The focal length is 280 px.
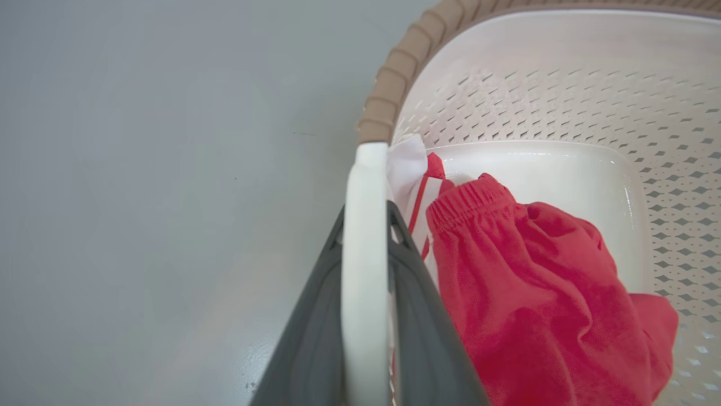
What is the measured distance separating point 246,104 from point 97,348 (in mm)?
218

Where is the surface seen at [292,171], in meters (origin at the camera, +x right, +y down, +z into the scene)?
(-0.054, -0.018, 0.222)

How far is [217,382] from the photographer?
20.3 cm

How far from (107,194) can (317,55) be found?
0.199 metres

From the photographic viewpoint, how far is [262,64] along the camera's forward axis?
22.6 centimetres

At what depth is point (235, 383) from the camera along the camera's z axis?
0.204m

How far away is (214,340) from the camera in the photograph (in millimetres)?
206

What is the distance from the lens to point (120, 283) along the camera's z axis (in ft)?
0.661

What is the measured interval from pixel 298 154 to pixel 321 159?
1.9 centimetres

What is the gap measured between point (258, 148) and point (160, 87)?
9.3 centimetres

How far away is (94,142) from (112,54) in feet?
0.243

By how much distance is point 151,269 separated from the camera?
205 mm

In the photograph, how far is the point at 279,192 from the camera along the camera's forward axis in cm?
22.0

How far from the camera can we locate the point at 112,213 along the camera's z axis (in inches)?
8.09

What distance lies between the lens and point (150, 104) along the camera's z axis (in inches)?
8.44

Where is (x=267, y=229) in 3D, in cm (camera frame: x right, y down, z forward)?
(-7.3, 2.9, 21.7)

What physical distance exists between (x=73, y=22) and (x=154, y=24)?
0.069 meters

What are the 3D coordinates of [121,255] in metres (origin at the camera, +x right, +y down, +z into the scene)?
(-0.181, 0.048, 0.204)
